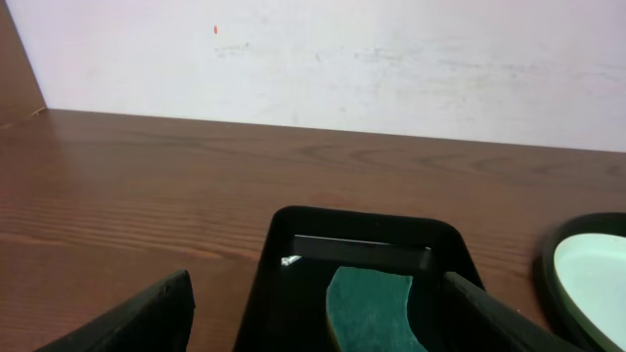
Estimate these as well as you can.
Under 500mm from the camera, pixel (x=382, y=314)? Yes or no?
Yes.
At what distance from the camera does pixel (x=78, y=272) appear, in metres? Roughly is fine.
0.29m.
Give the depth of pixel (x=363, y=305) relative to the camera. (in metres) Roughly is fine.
0.24m.
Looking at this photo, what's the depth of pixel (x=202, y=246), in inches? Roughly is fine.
13in.
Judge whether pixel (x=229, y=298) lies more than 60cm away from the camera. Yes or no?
No.
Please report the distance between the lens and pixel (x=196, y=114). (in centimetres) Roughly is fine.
61cm.
